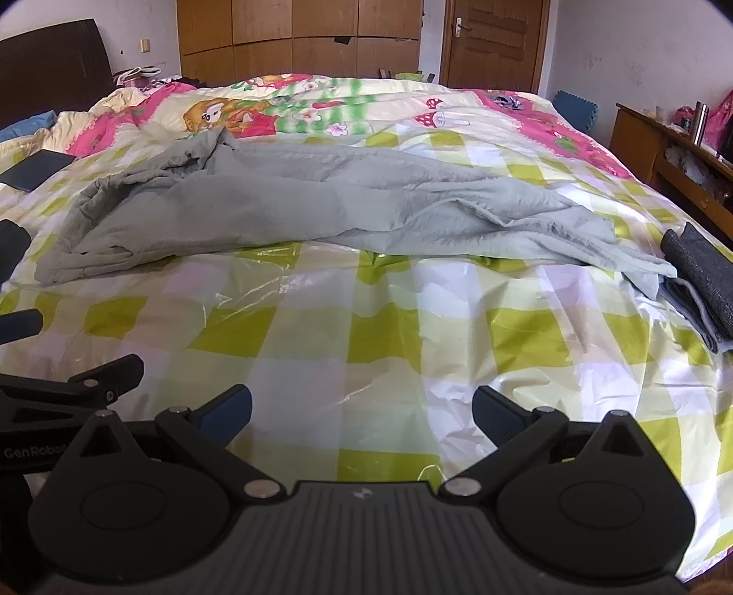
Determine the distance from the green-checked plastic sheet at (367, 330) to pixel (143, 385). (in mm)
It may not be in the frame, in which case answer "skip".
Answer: 150 millimetres.
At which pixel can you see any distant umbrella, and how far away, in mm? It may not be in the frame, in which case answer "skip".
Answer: skip
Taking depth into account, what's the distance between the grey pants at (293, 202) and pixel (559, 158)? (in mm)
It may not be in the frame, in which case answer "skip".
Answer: 548 millimetres.
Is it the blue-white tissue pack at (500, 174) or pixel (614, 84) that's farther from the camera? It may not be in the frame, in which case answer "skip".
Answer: skip
